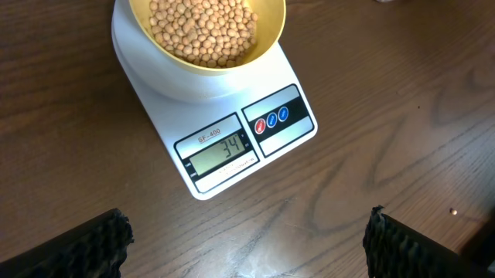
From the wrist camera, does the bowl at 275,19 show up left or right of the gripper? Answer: right
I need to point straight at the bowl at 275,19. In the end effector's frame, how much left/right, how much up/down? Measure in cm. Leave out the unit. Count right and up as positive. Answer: [2.2, 7.0]
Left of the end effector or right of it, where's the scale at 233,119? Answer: left
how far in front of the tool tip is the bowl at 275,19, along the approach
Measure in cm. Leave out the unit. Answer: 16.2
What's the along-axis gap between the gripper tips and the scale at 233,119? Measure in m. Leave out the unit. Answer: 0.158
